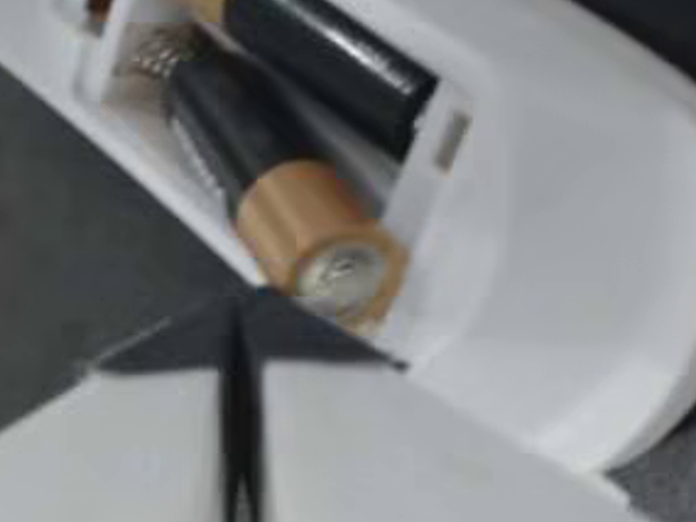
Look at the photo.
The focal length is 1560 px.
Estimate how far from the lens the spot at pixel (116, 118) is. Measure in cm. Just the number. 20.5
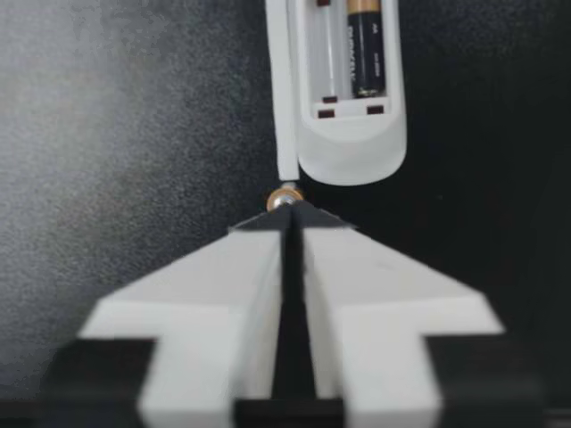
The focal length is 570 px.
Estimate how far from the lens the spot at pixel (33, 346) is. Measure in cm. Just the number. 26.9
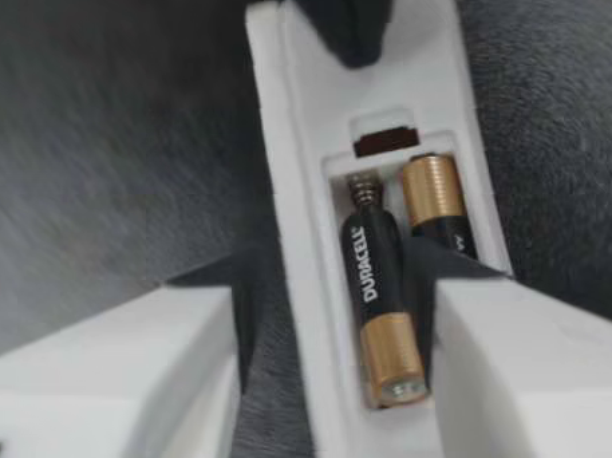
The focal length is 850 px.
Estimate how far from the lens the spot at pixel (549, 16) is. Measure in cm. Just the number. 23.1
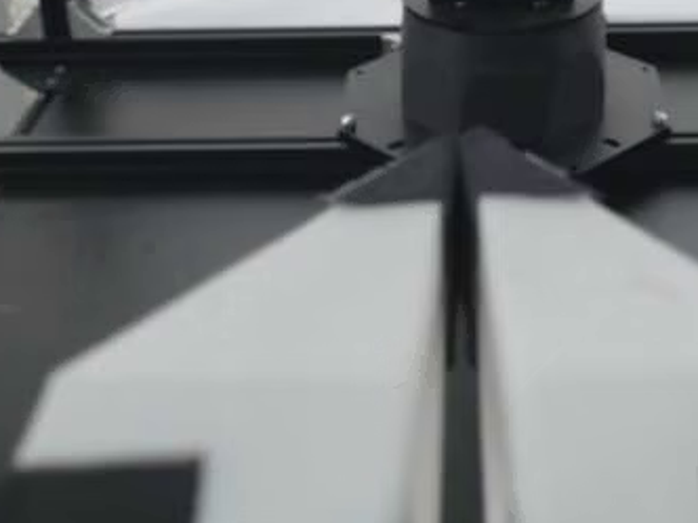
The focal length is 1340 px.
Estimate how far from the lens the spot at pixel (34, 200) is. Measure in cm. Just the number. 76.6
